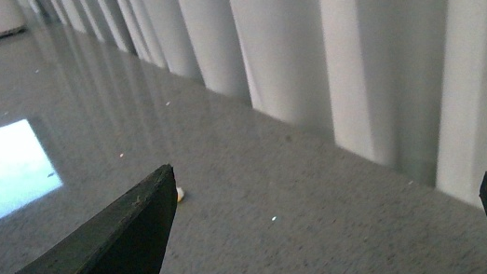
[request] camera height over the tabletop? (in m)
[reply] 0.289
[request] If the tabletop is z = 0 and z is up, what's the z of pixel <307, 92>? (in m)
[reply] 0.044
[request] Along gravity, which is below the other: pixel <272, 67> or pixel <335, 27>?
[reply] pixel <272, 67>
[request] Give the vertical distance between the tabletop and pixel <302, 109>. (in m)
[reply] 0.016
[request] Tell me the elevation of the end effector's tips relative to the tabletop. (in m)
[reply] 0.222
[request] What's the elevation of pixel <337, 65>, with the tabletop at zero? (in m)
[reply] 0.115
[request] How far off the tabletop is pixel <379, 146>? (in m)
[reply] 0.018
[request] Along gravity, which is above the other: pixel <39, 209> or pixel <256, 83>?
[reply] pixel <256, 83>
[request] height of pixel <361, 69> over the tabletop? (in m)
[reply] 0.120
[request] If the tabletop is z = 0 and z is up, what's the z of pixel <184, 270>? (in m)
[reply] 0.000
